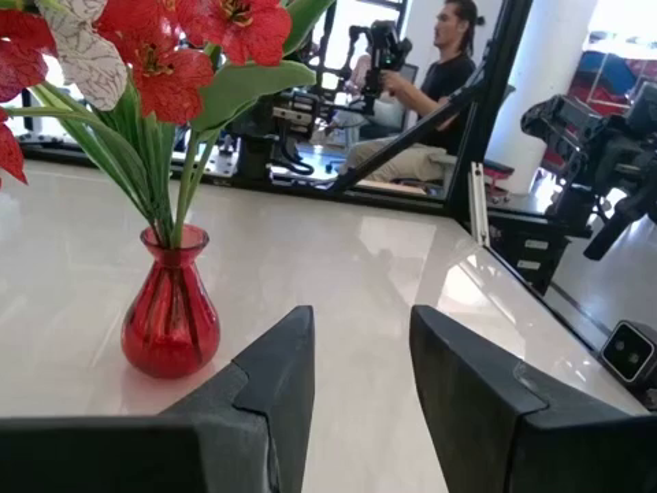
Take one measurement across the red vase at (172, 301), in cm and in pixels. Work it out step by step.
Actual size ≈ 5.2 cm
Edge pixels: (133, 301), (210, 301)
Size in pixels = 210 - 133 = 77 px
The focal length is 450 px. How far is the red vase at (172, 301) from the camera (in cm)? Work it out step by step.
Depth = focal length · actual size / size in pixels = 450 · 5.2 / 77 = 30.4 cm
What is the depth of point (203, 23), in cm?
13.3
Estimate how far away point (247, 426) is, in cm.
5.1
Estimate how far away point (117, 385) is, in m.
0.300
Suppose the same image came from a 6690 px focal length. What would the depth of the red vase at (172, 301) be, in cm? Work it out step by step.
Depth = focal length · actual size / size in pixels = 6690 · 5.2 / 77 = 451.8 cm
